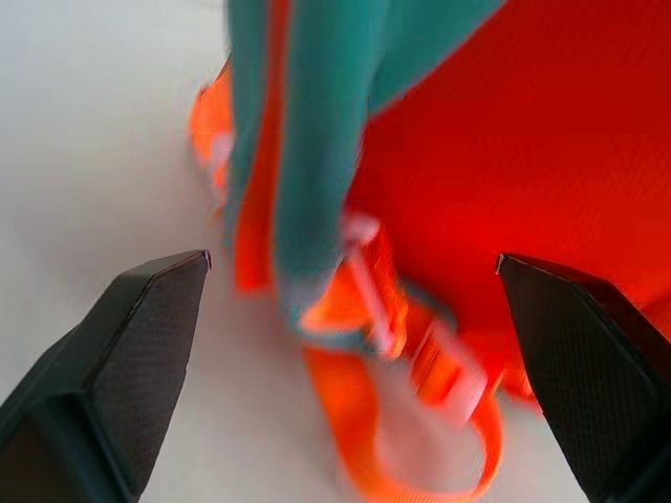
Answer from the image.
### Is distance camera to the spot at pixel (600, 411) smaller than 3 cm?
no

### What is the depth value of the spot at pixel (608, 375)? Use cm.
6.4 cm

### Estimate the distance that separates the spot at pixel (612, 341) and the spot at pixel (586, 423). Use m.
0.016 m

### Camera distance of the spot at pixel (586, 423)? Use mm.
69 mm

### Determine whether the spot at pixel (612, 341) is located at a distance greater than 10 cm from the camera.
no

